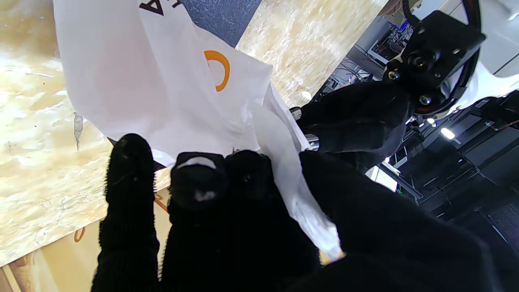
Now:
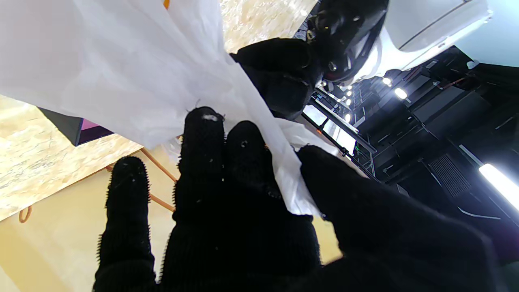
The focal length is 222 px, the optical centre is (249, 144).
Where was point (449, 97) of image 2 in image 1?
[506, 139]
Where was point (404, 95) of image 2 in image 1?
[452, 136]
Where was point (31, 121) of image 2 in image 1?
[102, 153]
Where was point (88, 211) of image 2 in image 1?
hidden
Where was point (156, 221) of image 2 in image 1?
hidden
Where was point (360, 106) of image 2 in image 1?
[401, 146]
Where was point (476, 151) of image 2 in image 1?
out of view
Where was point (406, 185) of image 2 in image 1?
hidden
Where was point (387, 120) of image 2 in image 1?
[433, 162]
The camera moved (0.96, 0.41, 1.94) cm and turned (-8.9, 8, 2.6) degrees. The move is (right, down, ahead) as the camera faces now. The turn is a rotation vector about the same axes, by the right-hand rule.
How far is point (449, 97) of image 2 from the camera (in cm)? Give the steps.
In image 1: (506, 139)
Lens distortion: too large to triangulate
Depth ≈ 258.4 cm
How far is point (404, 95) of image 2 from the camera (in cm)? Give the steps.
In image 1: (452, 136)
Lens distortion: small
Corrected for the turn = (452, 136) rotated by (8.9, -8, -2.6) degrees = (403, 96)
Shift in x = 403 - 404 = -1 px, too small to triangulate
Depth ≈ 323.5 cm
